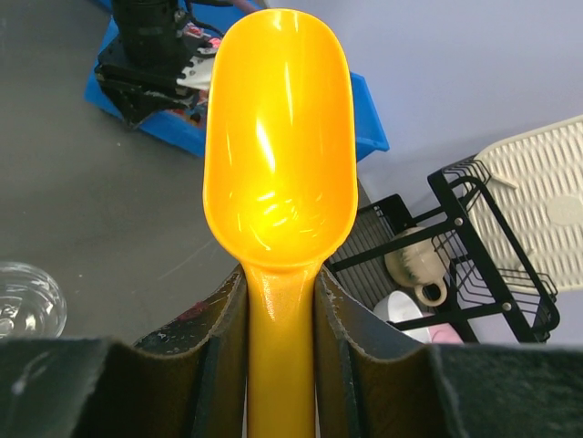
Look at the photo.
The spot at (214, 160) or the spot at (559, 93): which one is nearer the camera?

spot at (214, 160)

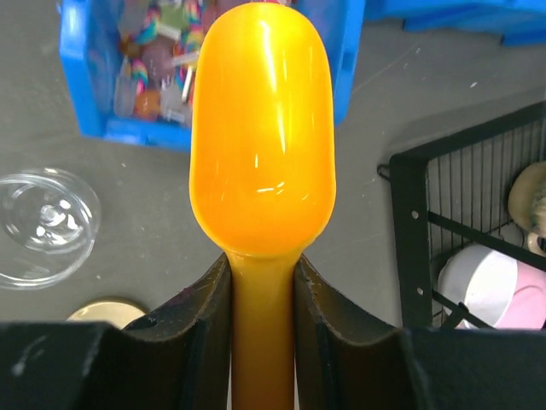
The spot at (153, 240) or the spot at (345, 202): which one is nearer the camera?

spot at (153, 240)

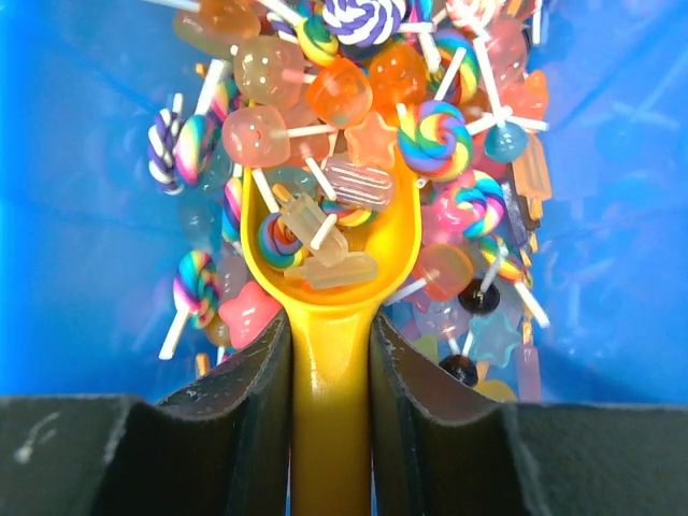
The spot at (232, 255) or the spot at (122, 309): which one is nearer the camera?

spot at (122, 309)

